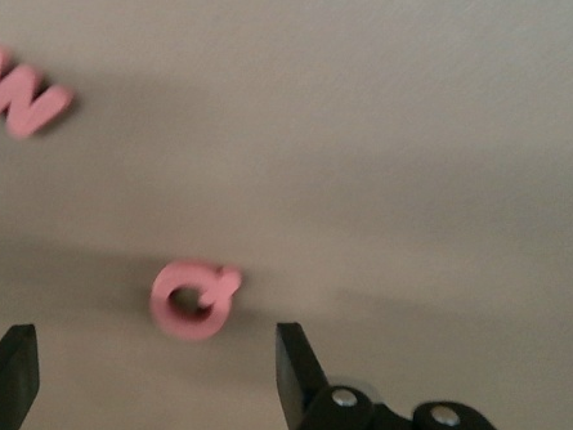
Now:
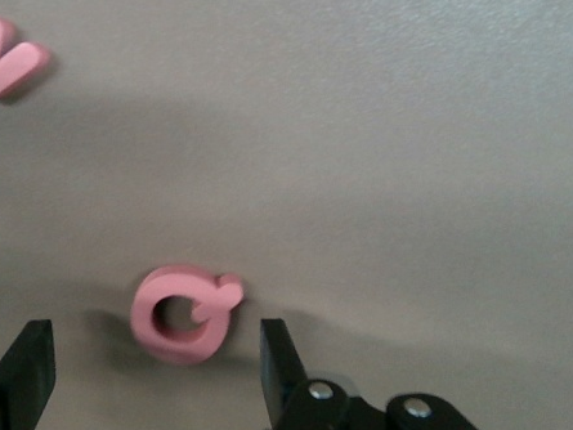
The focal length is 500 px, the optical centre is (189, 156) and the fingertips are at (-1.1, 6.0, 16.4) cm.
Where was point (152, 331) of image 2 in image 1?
[167, 315]
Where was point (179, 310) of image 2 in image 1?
[188, 295]
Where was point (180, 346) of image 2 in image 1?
[190, 326]
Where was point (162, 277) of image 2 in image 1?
[173, 270]
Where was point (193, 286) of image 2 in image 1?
[200, 277]
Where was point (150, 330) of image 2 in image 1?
[165, 314]
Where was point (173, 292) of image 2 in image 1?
[183, 283]
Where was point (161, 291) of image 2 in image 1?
[173, 283]
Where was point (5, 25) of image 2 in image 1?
[36, 71]
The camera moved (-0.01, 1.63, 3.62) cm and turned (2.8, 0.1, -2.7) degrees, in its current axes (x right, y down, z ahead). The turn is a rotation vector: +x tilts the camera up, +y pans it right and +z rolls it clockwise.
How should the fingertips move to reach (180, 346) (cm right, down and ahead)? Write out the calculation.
Match in image 1: (190, 326)
Lens distortion: small
Corrected for the turn = (190, 326) rotated by (-2.8, -0.1, 2.7) degrees = (180, 354)
Disparity in y = 354 - 346 = 8 px, too small to triangulate
Depth ≈ 16.2 cm
Right of the camera = (x - centre x) * depth / focal length = (180 - 189) * 16.2 / 500 = -0.3 cm
Down from the camera = (y - centre y) * depth / focal length = (346 - 156) * 16.2 / 500 = 6.2 cm
From the fingertips = (right, down, depth) - fingertips = (-0.3, 6.2, 16.2) - (-1.1, 6.0, 16.4) = (0.8, 0.2, -0.2) cm
Would the fingertips close on that exact spot? yes
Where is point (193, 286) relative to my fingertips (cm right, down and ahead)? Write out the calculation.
Match in image 1: (200, 277)
Lens distortion: small
Corrected for the turn = (200, 277) rotated by (-2.8, -0.1, 2.7) degrees = (193, 304)
Disparity in y = 304 - 286 = 18 px
Pixels from centre = 304 - 156 = 148 px
Depth = (focal length * move down - pixels from centre * move ahead) / disparity = (500 * 1.63 - 148 * 3.62) / 18 = (815 - 535.76) / 18 = 279.24 / 18 = 15.5 cm
Right of the camera = (x - centre x) * depth / focal length = (193 - 189) * 15.5 / 500 = 0.1 cm
Down from the camera = (y - centre y) * depth / focal length = (286 - 156) * 15.5 / 500 = 4.0 cm
From the fingertips = (right, down, depth) - fingertips = (0.1, 4.0, 15.5) - (-1.1, 6.0, 16.4) = (1.2, -2.0, -0.9) cm
Would the fingertips close on that exact spot? no
